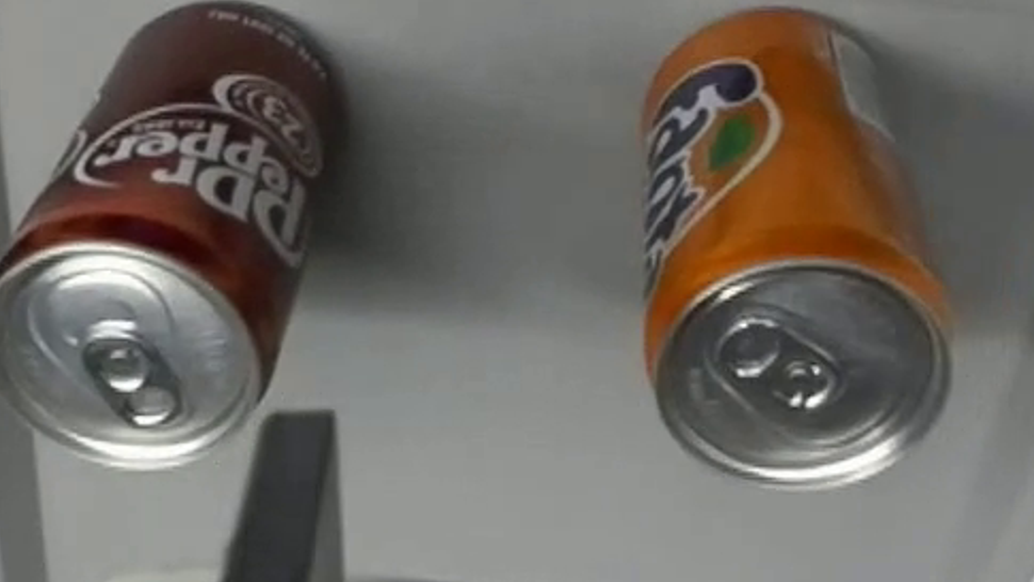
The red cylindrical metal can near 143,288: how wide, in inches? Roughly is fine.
2 in.
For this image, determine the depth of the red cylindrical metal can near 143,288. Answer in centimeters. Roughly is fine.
28 cm.
